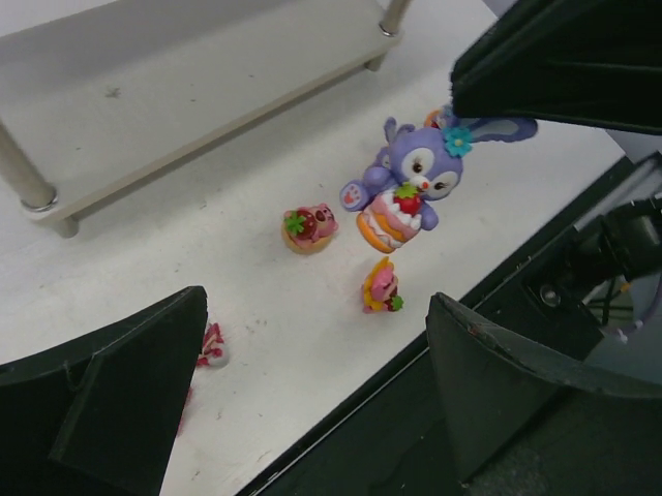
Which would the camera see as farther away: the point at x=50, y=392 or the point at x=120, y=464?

The point at x=120, y=464.

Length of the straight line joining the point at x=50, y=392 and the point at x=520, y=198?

The distance is about 24.1 in.

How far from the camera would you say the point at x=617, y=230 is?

Maybe 17.4 in.

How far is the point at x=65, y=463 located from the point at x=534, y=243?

About 23.2 in apart.

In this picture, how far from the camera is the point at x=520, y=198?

I'd estimate 22.8 in.

